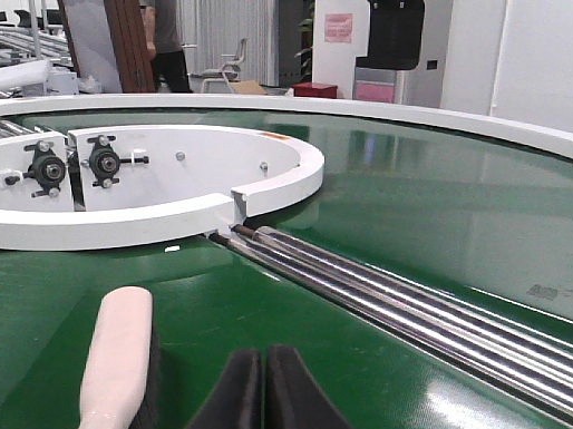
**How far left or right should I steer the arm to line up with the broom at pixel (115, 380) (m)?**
Left: 0.080 m

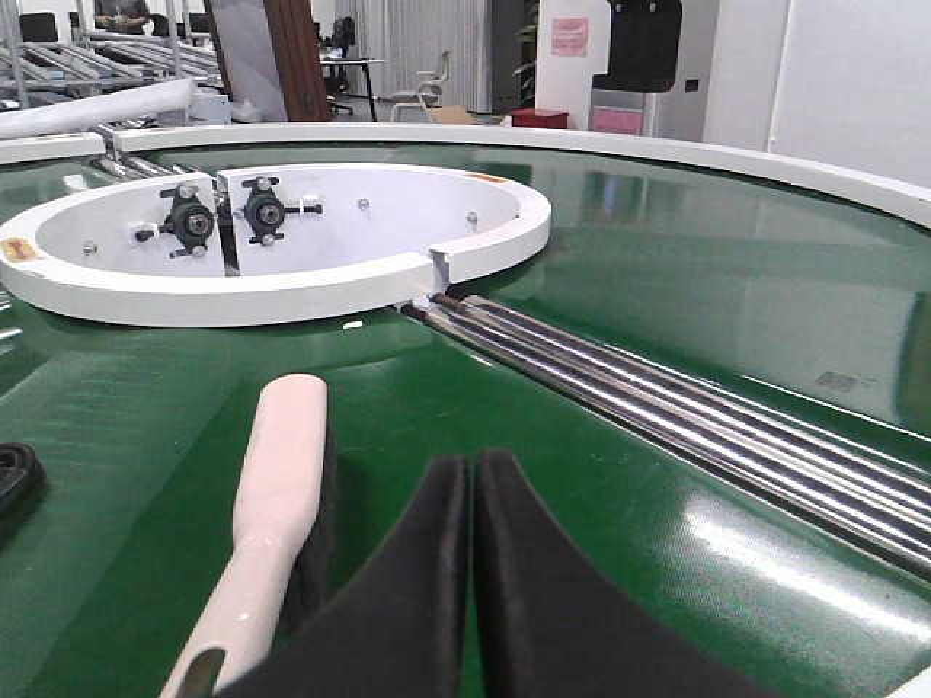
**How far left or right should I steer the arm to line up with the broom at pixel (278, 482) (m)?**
Left: 0.083 m

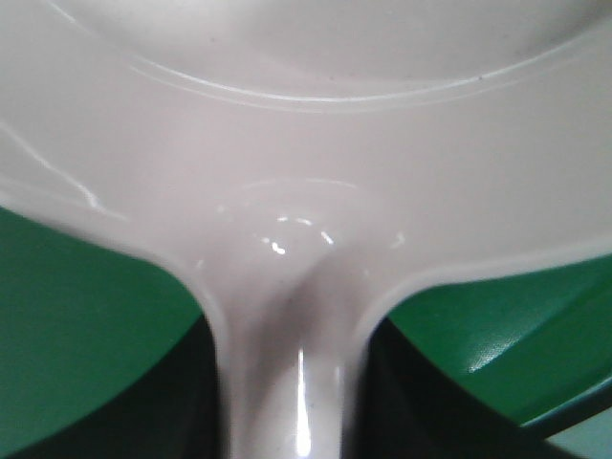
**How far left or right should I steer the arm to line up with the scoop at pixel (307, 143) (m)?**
Right: 0.004 m

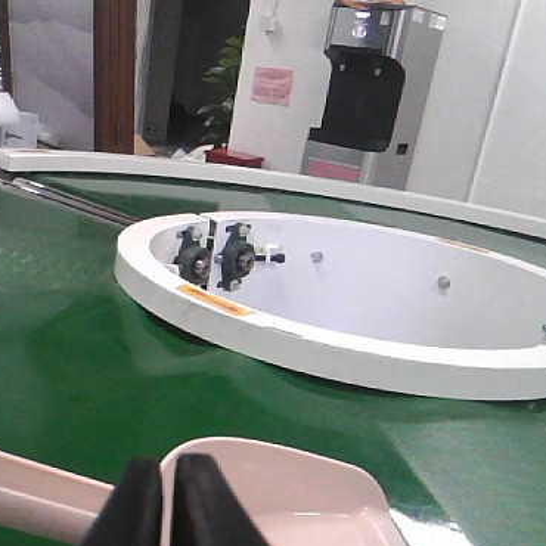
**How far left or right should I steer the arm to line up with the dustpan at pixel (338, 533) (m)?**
Right: 0.102 m

